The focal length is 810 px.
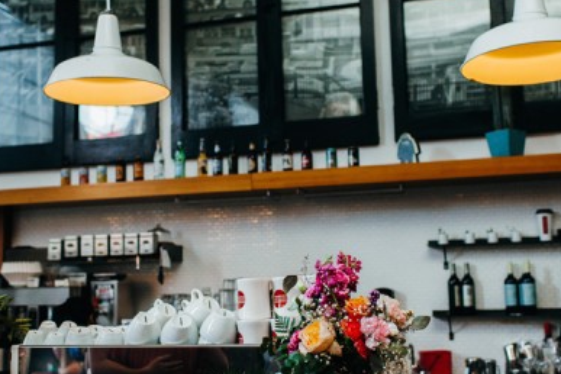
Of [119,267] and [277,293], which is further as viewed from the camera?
[119,267]

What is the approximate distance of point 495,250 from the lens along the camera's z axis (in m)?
4.71

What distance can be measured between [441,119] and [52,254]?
2519 millimetres

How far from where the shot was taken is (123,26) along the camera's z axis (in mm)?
5501

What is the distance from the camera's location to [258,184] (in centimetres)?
465

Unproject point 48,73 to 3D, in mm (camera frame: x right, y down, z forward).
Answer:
(-1622, -796, 5624)

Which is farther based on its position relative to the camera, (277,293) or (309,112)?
(309,112)

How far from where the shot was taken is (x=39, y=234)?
17.9 ft

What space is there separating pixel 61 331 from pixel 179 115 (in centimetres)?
281

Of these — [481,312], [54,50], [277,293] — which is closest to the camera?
[277,293]

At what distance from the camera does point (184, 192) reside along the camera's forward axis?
187 inches

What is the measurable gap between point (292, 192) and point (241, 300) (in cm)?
254

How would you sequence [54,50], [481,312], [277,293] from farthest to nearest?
[54,50], [481,312], [277,293]

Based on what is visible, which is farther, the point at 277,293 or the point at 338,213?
the point at 338,213

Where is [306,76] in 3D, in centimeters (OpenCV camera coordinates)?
(16, -70, 512)

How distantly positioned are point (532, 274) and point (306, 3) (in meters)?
2.17

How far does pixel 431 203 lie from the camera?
4.83 m

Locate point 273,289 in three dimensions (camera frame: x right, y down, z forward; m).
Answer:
(-0.02, 0.30, 2.41)

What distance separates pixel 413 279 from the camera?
4.81m

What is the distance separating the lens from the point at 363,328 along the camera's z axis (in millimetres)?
1834

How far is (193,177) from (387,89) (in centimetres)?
131

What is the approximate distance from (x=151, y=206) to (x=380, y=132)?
5.11 feet

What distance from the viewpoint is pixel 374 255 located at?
489 centimetres
